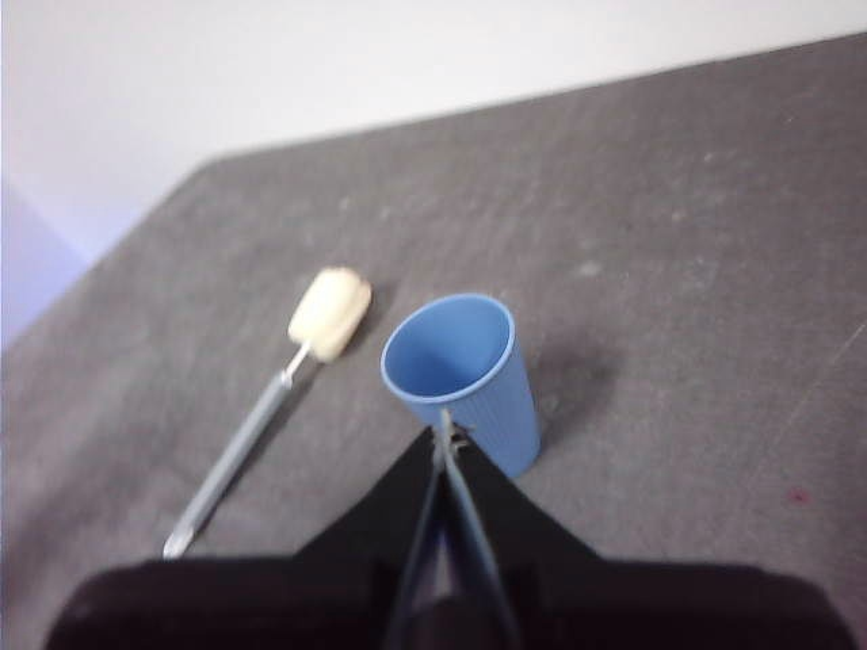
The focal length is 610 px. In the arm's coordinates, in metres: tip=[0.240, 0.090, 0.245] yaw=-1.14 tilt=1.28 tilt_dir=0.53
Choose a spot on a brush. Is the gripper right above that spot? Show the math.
Brush: at (272, 408)
Spot straight below the gripper: below the image
Gap right in the image ≈ -0.222 m
Gap up in the image ≈ 0.269 m
Image right, in the arm's axes = (cos(yaw), sin(yaw)) = (cos(-1.14), sin(-1.14)) = (0.418, -0.909)
Image up, in the arm's axes = (-sin(yaw), cos(yaw)) = (0.909, 0.418)
Move = gap right × image right + gap up × image up = -0.222 × (0.418, -0.909) + 0.269 × (0.909, 0.418) = (0.152, 0.314) m
Target = tip + move = (0.240, 0.090) + (0.152, 0.314) = (0.392, 0.404) m
Distance to move = √(0.152² + 0.314²) = 0.349 m
Lined up (within 0.02 m)? 0.349 ≥ 0.02, so no
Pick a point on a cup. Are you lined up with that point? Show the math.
Cup: at (461, 373)
Spot straight below the gripper: below the image
Gap right in the image ≈ -0.045 m
Gap up in the image ≈ 0.213 m
Image right, in the arm's axes = (cos(yaw), sin(yaw)) = (cos(-1.14), sin(-1.14)) = (0.418, -0.909)
Image up, in the arm's axes = (-sin(yaw), cos(yaw)) = (0.909, 0.418)
Move = gap right × image right + gap up × image up = -0.045 × (0.418, -0.909) + 0.213 × (0.909, 0.418) = (0.175, 0.130) m
Target = tip + move = (0.240, 0.090) + (0.175, 0.130) = (0.415, 0.220) m
Distance to move = √(0.175² + 0.130²) = 0.218 m
Lined up (within 0.02 m)? 0.218 ≥ 0.02, so no
